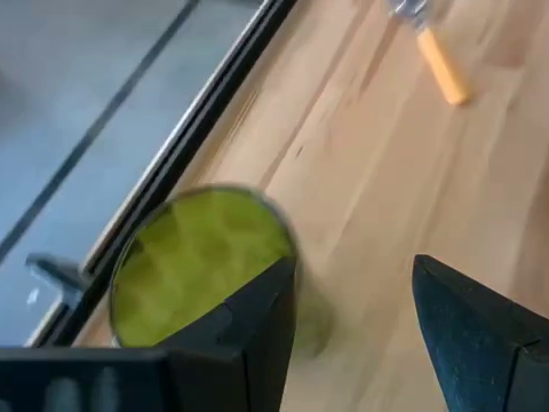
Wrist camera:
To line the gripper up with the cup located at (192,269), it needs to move 3 inches left.
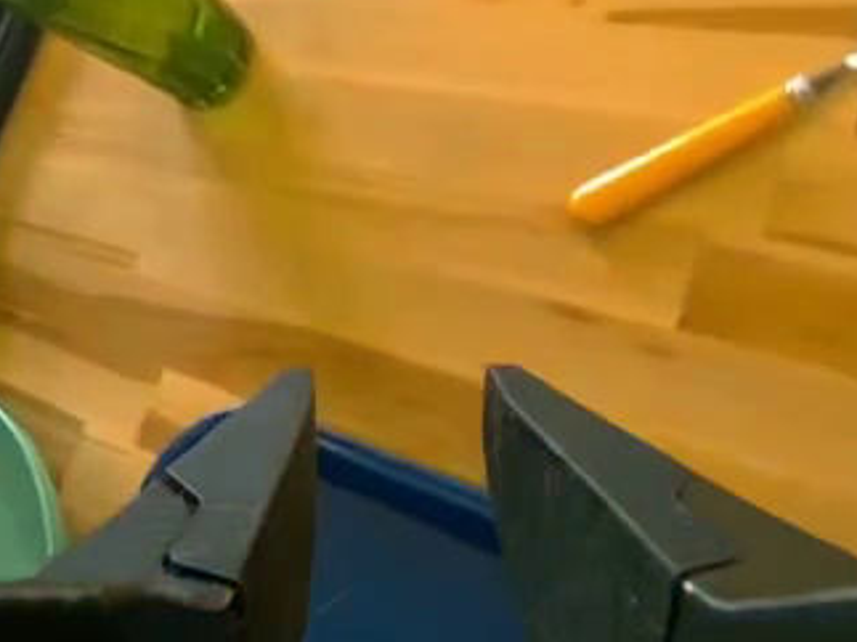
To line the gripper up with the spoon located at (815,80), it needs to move 7 inches right.
